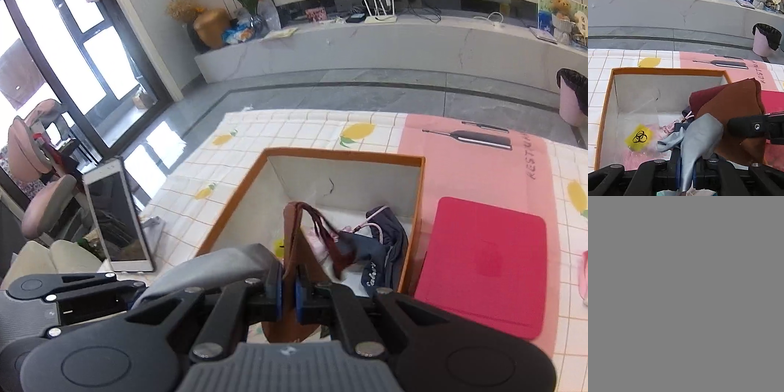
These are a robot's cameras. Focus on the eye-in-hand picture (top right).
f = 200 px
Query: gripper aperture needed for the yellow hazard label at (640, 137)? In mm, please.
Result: 50 mm
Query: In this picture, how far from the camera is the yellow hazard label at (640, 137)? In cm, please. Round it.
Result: 33 cm
